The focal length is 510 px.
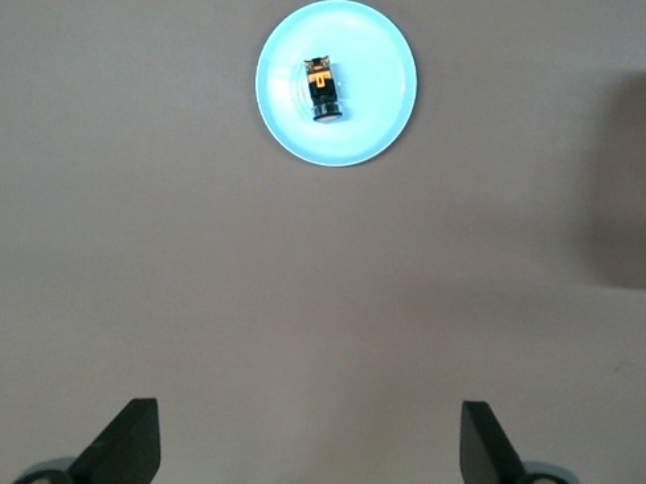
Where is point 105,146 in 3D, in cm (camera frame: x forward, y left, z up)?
(64.4, 27.0, 11.9)

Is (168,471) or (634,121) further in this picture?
(168,471)

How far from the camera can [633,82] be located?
0.569 m

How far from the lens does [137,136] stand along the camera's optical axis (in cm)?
63.7

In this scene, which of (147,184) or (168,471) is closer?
(147,184)

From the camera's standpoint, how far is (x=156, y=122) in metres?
0.631

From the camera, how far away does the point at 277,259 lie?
651 mm

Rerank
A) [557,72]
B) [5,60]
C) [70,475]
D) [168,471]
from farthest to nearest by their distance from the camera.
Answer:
[168,471] > [5,60] > [557,72] > [70,475]

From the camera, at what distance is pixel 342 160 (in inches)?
23.80

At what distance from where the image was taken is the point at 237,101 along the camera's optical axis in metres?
0.618

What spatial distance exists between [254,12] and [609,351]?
23.66 inches

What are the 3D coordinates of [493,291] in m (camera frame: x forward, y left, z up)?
(0.632, -0.212, -0.062)

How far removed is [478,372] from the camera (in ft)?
2.149

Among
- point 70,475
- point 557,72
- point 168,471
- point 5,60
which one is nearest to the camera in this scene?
point 70,475

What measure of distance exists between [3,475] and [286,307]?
492 mm

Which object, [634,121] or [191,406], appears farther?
[191,406]

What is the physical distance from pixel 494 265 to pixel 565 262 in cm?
8.7

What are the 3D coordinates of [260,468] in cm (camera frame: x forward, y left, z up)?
(71.2, 8.6, -31.3)

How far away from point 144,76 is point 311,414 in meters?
0.480

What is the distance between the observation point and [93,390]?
28.04 inches

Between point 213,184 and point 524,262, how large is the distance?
396 mm

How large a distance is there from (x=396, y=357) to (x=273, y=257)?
0.205 meters

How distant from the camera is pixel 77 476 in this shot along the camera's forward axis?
11.7 cm
